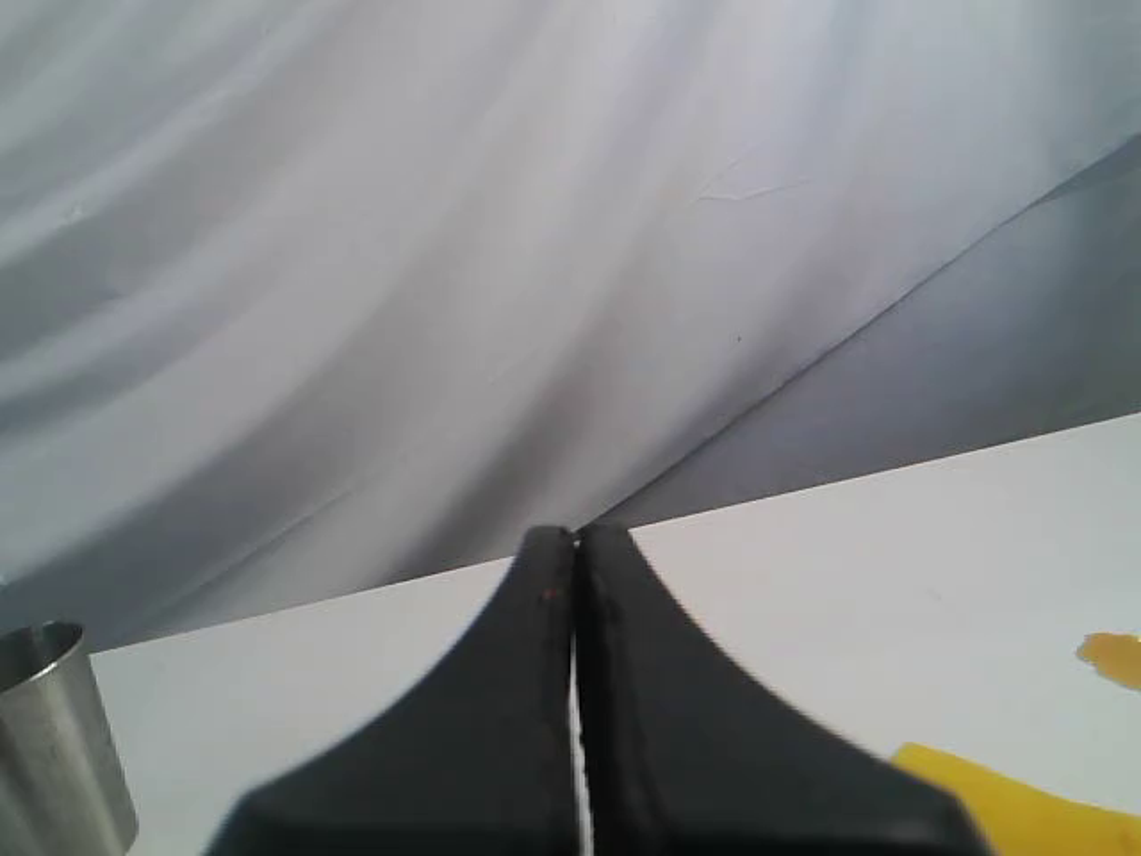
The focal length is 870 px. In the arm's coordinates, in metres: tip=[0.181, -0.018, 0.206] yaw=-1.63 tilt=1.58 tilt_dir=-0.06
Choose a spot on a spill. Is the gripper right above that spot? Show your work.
Spill: pixel (1115, 658)
Going straight down, the gripper lands: below the picture
Gap right in the picture ~ 0.173 m
Gap up in the picture ~ 0.182 m
Picture right, in the arm's axes = (cos(yaw), sin(yaw)) = (cos(-1.63), sin(-1.63)) = (-0.059, -0.998)
Picture up, in the arm's axes = (-sin(yaw), cos(yaw)) = (0.998, -0.059)
Move = gap right * picture right + gap up * picture up = 0.173 * (-0.059, -0.998) + 0.182 * (0.998, -0.059) = (0.171, -0.183) m
Target = tip + move = (0.181, -0.018) + (0.171, -0.183) = (0.352, -0.201) m
Distance to move = sqrt(0.171**2 + (-0.183)**2) = 0.250 m
Lined up (within 0.02 m)? 0.250 >= 0.02, so no
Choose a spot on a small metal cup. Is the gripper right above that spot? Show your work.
Small metal cup: pixel (57, 735)
Going straight down, the gripper lands: below the picture
Gap right in the picture ~ -0.219 m
Gap up in the picture ~ 0.162 m
Picture right, in the arm's axes = (cos(yaw), sin(yaw)) = (cos(-1.63), sin(-1.63)) = (-0.059, -0.998)
Picture up, in the arm's axes = (-sin(yaw), cos(yaw)) = (0.998, -0.059)
Move = gap right * picture right + gap up * picture up = -0.219 * (-0.059, -0.998) + 0.162 * (0.998, -0.059) = (0.175, 0.209) m
Target = tip + move = (0.181, -0.018) + (0.175, 0.209) = (0.356, 0.191) m
Distance to move = sqrt(0.175**2 + 0.209**2) = 0.273 m
Lined up (within 0.02 m)? 0.273 >= 0.02, so no
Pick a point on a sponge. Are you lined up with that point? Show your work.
Sponge: pixel (1017, 799)
Going straight down, the gripper lands: below the picture
Gap right in the picture ~ 0.105 m
Gap up in the picture ~ 0.116 m
Picture right, in the arm's axes = (cos(yaw), sin(yaw)) = (cos(-1.63), sin(-1.63)) = (-0.059, -0.998)
Picture up, in the arm's axes = (-sin(yaw), cos(yaw)) = (0.998, -0.059)
Move = gap right * picture right + gap up * picture up = 0.105 * (-0.059, -0.998) + 0.116 * (0.998, -0.059) = (0.110, -0.112) m
Target = tip + move = (0.181, -0.018) + (0.110, -0.112) = (0.291, -0.130) m
Distance to move = sqrt(0.110**2 + (-0.112)**2) = 0.157 m
Lined up (within 0.02 m)? 0.157 >= 0.02, so no
